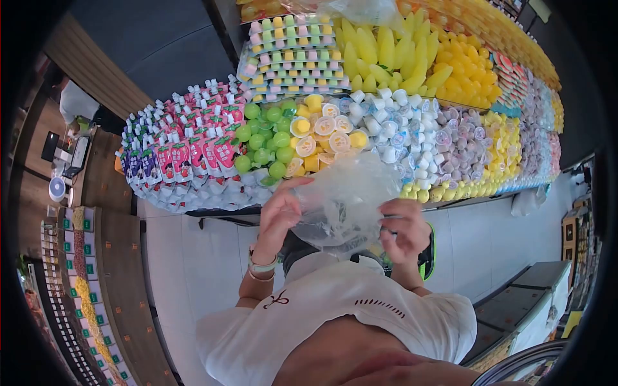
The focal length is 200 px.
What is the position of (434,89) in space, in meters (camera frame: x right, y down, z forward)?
(0.391, -0.311, 0.461)

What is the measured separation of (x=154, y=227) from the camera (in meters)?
1.48

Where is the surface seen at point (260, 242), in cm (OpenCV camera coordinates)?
(-7.6, 8.4, 30.1)

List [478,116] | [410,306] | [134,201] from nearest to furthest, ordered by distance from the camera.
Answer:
[410,306] < [478,116] < [134,201]

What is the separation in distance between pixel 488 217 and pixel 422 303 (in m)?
2.10

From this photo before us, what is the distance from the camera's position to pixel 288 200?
0.947ft

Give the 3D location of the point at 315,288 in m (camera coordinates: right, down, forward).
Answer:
(0.012, 0.158, 0.287)

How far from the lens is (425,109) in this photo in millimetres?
484

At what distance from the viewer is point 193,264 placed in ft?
4.56

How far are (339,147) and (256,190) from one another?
25.5 centimetres

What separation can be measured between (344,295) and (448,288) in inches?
67.30

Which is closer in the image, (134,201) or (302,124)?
(302,124)

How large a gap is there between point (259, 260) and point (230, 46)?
527 millimetres

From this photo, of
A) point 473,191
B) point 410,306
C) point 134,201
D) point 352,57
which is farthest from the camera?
point 134,201

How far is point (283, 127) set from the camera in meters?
0.52

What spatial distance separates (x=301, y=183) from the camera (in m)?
0.31

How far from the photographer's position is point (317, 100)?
50.3 cm

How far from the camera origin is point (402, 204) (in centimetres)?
23.5

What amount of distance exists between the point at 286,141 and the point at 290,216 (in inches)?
11.03

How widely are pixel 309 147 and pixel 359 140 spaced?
13.5cm

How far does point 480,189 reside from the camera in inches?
23.25

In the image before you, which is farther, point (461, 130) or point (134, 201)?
point (134, 201)
